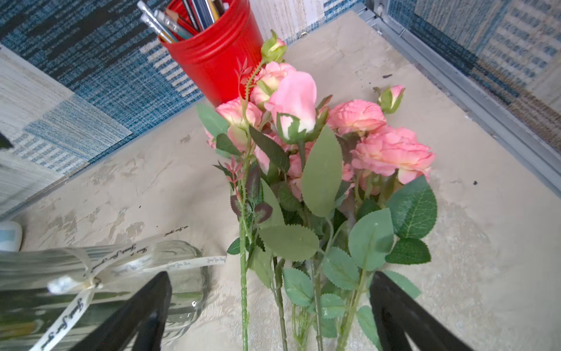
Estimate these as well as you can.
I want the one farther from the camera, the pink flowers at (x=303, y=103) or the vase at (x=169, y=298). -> the pink flowers
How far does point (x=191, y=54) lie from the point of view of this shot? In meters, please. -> 0.202 meters
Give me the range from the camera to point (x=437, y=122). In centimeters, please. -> 24.3 centimeters
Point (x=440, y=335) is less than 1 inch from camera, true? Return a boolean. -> false
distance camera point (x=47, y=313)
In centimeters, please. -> 12.9 centimeters
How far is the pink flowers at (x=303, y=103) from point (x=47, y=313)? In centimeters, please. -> 23.5 centimeters
